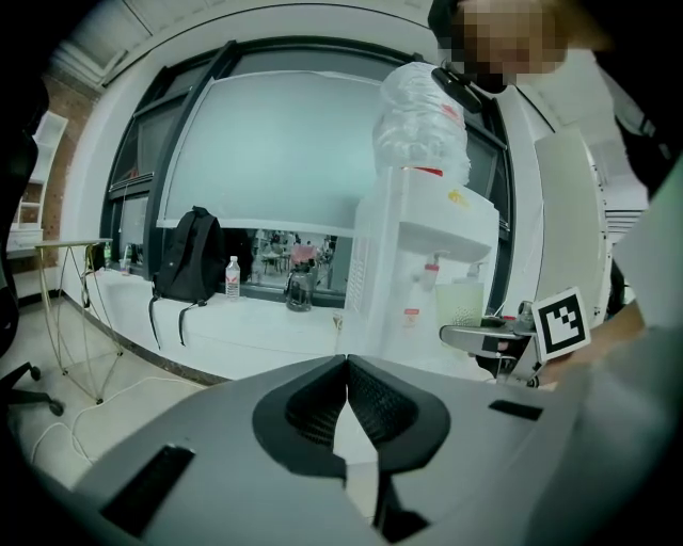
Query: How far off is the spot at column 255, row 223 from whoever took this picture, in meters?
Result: 0.810 meters.
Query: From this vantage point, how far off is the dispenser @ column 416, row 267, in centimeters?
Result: 29.3 centimeters.
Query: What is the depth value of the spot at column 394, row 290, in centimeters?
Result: 29.2 centimeters.
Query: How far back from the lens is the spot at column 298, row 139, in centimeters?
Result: 76.3 centimeters.
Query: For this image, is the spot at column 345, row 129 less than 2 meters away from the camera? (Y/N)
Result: Y.
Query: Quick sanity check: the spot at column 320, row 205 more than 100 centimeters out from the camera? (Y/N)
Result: N.
